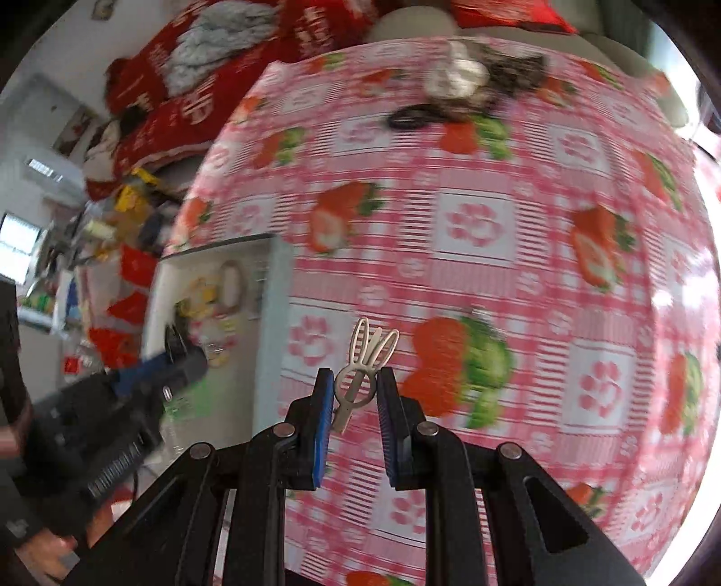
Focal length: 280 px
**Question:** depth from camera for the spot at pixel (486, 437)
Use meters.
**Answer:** 0.175 metres

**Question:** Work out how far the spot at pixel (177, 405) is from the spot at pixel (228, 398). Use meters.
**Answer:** 0.092 metres

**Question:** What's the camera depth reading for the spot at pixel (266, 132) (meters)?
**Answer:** 0.361 metres

